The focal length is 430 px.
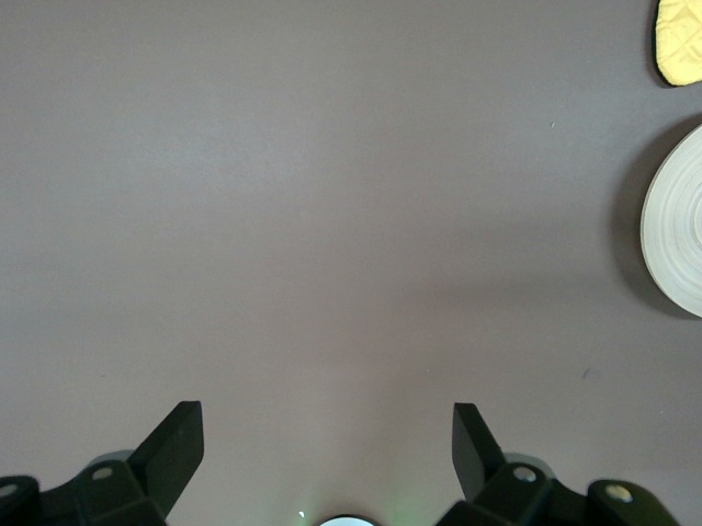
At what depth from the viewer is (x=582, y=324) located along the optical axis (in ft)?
2.106

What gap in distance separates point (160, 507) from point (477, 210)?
56.1 centimetres

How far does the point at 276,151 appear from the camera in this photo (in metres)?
0.604

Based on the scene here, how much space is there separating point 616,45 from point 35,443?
1078 millimetres

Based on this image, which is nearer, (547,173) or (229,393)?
(547,173)

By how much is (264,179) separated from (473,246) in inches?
12.52

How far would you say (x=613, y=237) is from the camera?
0.616 m

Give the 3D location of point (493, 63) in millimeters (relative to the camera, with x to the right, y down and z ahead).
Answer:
(188, -279, 574)

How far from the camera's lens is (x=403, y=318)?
0.647 m

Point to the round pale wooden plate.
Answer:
(678,225)

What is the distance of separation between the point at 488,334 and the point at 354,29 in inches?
18.82

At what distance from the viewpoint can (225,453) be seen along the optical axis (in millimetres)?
702

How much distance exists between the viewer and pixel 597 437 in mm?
677

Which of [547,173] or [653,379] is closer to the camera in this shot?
[547,173]

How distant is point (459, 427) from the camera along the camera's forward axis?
142 mm

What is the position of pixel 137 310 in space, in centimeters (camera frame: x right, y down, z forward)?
(-33.7, 6.7, 65.8)

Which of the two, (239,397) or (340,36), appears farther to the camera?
(239,397)

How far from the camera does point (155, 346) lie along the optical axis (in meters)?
0.669
